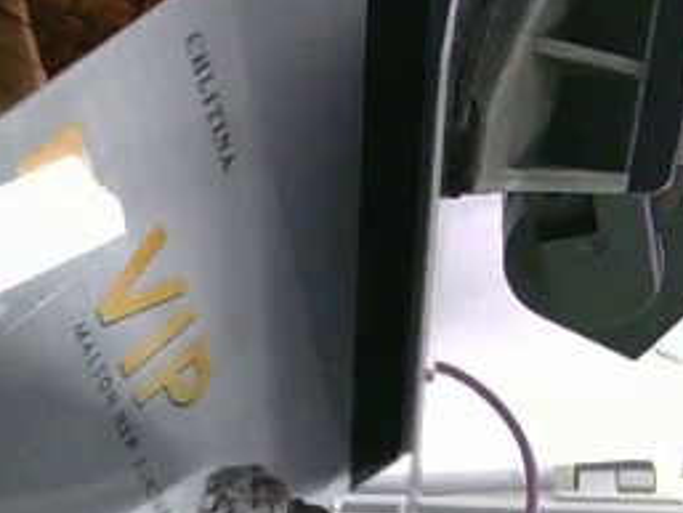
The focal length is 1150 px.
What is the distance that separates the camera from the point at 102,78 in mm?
130

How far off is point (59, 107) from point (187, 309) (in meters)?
0.04

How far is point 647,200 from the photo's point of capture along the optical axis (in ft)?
1.19

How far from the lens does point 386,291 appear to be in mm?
174

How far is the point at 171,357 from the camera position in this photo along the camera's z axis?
0.15 m

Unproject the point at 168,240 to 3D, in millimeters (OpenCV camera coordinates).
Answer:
(-22, -2, 144)

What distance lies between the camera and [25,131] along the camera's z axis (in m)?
0.12

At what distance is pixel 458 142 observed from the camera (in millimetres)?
173

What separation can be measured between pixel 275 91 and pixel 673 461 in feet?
2.94

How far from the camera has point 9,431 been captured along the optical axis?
0.13 meters

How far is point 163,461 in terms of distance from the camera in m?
0.15

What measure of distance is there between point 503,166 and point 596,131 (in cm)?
6.0

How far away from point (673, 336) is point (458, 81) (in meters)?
0.25

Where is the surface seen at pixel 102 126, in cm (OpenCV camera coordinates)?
(-2.8, -1.5, 13.2)

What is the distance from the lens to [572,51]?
0.724 feet

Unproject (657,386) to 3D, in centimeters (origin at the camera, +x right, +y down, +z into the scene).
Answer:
(23.5, 10.0, 89.7)
